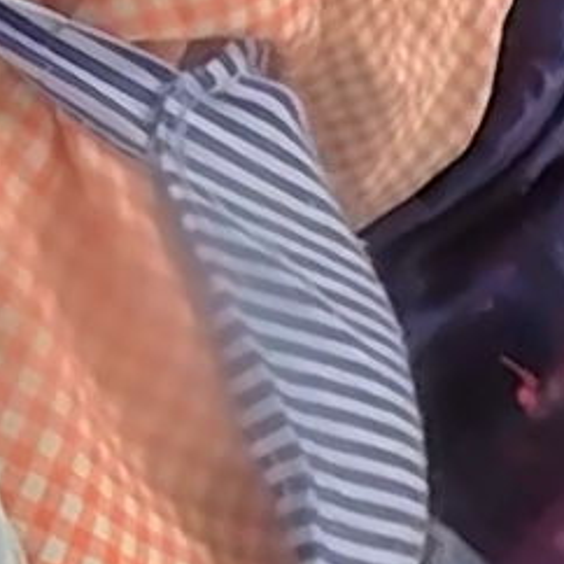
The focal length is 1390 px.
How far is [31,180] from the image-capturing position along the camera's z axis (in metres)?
0.228

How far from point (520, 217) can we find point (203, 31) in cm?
15.2

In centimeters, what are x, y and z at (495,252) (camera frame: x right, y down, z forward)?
(5.6, -0.8, 36.4)

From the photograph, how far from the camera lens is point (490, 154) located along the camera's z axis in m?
0.365

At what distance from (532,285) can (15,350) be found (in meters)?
0.183

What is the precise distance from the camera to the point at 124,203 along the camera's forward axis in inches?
9.18

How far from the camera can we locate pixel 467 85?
36.0cm

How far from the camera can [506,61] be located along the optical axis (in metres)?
0.369

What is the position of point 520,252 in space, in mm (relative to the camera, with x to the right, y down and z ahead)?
(62, -7, 360)

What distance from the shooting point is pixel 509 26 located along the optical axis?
373 mm

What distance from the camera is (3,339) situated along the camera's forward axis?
0.210 metres

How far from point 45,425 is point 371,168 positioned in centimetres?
15.7

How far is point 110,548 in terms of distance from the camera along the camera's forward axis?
21.7 centimetres

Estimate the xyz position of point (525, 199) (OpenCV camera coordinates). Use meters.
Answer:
(0.066, -0.022, 0.371)

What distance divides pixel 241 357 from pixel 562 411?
0.467 ft

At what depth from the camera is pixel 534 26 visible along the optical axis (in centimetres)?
37.3
